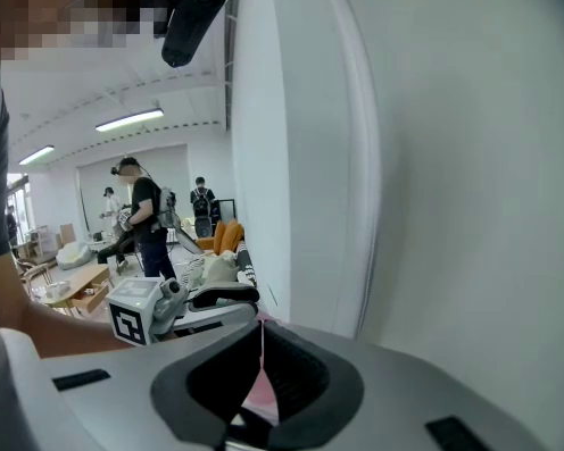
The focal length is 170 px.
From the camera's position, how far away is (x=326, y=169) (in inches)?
12.59

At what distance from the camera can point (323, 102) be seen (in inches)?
11.56

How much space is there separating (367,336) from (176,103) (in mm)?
3532

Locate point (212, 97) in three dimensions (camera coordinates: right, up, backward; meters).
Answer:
(-1.074, 2.094, -2.281)

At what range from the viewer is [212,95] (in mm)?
2257

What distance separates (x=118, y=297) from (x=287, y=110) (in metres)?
0.381

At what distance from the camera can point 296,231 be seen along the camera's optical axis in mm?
319

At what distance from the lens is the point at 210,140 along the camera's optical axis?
3.264 metres

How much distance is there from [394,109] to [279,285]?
452mm

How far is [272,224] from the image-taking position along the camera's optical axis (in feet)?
1.499

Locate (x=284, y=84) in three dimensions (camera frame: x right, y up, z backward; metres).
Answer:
(0.010, 0.257, -0.267)

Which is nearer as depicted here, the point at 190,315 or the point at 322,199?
the point at 190,315

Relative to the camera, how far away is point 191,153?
126.83 inches

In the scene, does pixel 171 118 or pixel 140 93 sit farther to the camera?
pixel 171 118

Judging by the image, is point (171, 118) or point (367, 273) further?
point (171, 118)

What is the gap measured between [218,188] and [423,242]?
375.2 centimetres

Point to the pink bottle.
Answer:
(263, 395)

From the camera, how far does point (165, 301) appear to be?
18.1 centimetres
